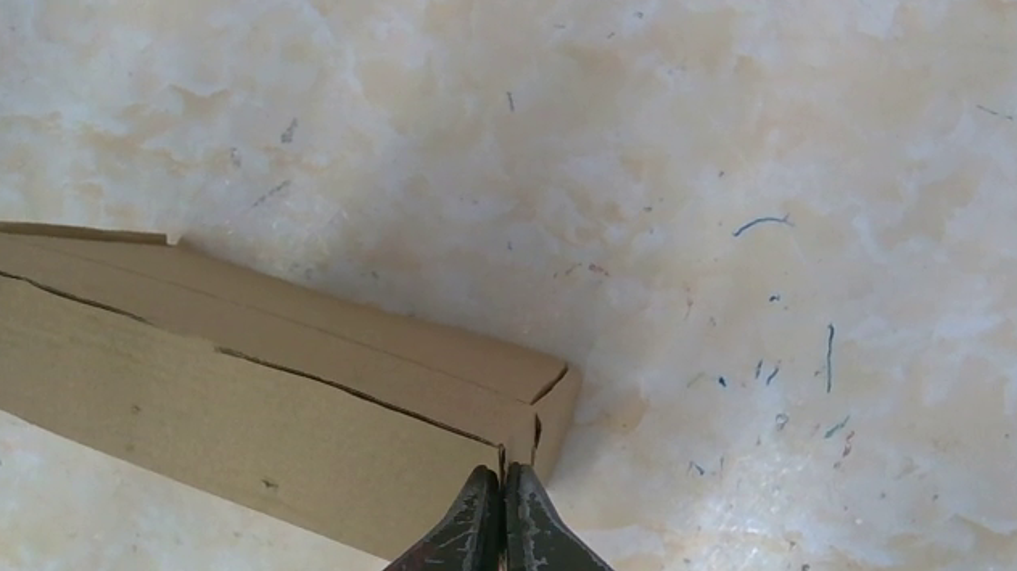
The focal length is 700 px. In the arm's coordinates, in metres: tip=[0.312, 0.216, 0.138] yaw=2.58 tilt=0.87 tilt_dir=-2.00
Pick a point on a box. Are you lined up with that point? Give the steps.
Box: at (316, 406)
Going straight down, the gripper lands at: (555, 436)
Gap right in the picture ≈ -0.055 m
Gap up in the picture ≈ 0.014 m
Picture right, in the arm's axes = (cos(yaw), sin(yaw)) = (cos(2.58), sin(2.58)) = (-0.846, 0.533)
Picture up, in the arm's axes = (-sin(yaw), cos(yaw)) = (-0.533, -0.846)
Move = gap right · picture right + gap up · picture up = -0.055 · (-0.846, 0.533) + 0.014 · (-0.533, -0.846) = (0.039, -0.041) m
New position = tip + move = (0.312, 0.216) + (0.039, -0.041) = (0.351, 0.175) m
Length of the move = √(0.039² + (-0.041)²) = 0.057 m
Lined up (within 0.02 m)? 0.057 ≥ 0.02, so no
